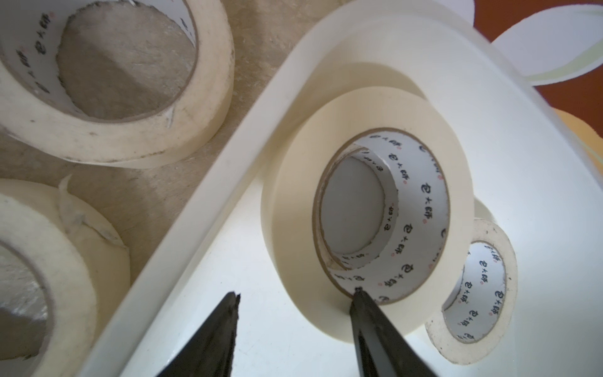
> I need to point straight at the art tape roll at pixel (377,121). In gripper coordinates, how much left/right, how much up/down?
Right by 3.7 centimeters; up by 6.8 centimeters
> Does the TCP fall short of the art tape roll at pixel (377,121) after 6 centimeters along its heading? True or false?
False
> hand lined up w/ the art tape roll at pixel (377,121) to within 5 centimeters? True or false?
False
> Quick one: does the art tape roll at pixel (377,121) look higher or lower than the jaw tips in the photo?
Higher
